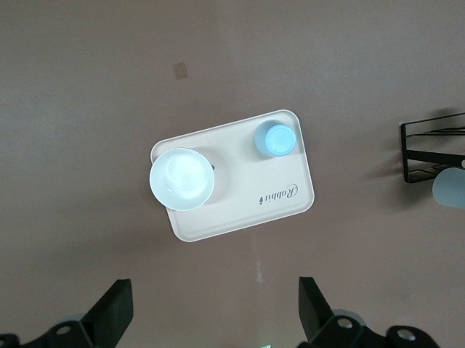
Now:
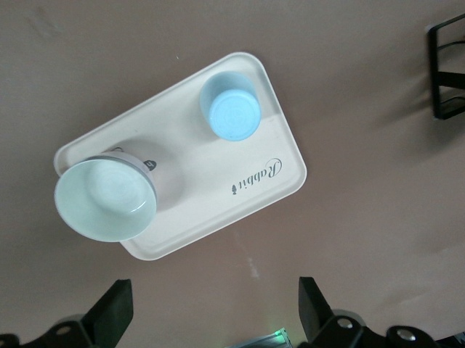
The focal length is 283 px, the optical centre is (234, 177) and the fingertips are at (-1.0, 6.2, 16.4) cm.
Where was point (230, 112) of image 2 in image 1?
[279, 136]
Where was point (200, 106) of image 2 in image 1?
[255, 136]
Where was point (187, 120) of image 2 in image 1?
[243, 144]
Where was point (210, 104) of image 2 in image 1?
[267, 130]
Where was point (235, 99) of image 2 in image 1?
[283, 130]
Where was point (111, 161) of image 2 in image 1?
[190, 154]
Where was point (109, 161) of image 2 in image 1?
[189, 154]
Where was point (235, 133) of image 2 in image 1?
[278, 150]
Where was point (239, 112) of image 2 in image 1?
[283, 138]
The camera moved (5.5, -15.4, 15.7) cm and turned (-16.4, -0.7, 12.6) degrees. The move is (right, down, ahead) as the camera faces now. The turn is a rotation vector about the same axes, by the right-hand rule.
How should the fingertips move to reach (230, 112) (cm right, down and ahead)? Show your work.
In image 1: (279, 136)
Lens distortion: small
Corrected for the turn = (279, 136) rotated by (16.4, 0.7, -12.6) degrees = (266, 37)
Shift in y = 37 - 112 = -75 px
Pixels from centre = 37 - 177 = -140 px
Depth = (focal length * move down - pixels from centre * move ahead) / shift = (283 * (-15.4) - (-140) * 15.7) / (-75) = (-4358.2 - (-2198)) / (-75) = -2160.2 / (-75) = 28.8 cm
Right of the camera = (x - centre x) * depth / focal length = (230 - 234) * 28.8 / 283 = -0.4 cm
Down from the camera = (y - centre y) * depth / focal length = (112 - 177) * 28.8 / 283 = -6.6 cm
Offset = (right, down, depth) - fingertips = (-0.4, -6.6, 28.8) - (-1.0, 6.2, 16.4) = (0.6, -12.8, 12.4) cm
Between the fingers? no
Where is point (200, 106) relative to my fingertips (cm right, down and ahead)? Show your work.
In image 1: (255, 136)
Lens distortion: small
Corrected for the turn = (255, 136) rotated by (16.4, 0.7, -12.6) degrees = (241, 43)
Shift in y = 43 - 106 = -63 px
Pixels from centre = 43 - 177 = -134 px
Depth = (focal length * move down - pixels from centre * move ahead) / shift = (283 * (-15.4) - (-134) * 15.7) / (-63) = (-4358.2 - (-2103.8)) / (-63) = -2254.4 / (-63) = 35.8 cm
Right of the camera = (x - centre x) * depth / focal length = (200 - 234) * 35.8 / 283 = -4.3 cm
Down from the camera = (y - centre y) * depth / focal length = (106 - 177) * 35.8 / 283 = -9.0 cm
Offset = (right, down, depth) - fingertips = (-4.3, -9.0, 35.8) - (-1.0, 6.2, 16.4) = (-3.3, -15.2, 19.4) cm
Between the fingers? no
